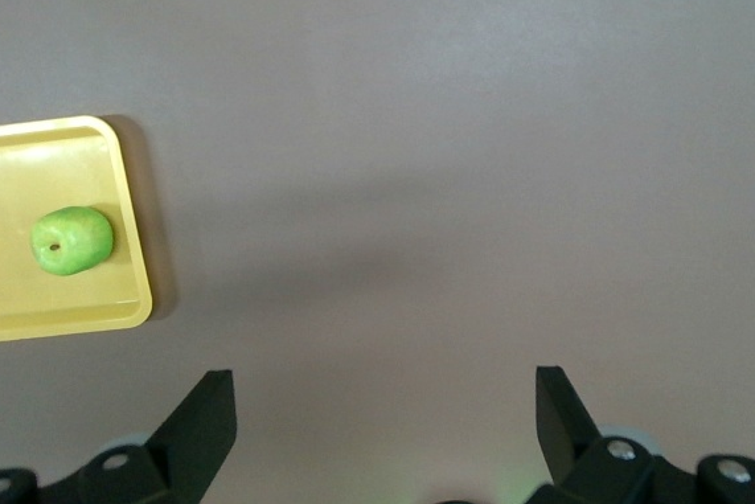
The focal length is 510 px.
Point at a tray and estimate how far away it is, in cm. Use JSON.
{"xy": [56, 163], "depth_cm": 62.6}
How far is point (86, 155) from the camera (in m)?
0.623
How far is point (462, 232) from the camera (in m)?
0.629
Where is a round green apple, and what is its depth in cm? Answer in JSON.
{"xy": [74, 236], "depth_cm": 57.5}
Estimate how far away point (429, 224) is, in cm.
62.8
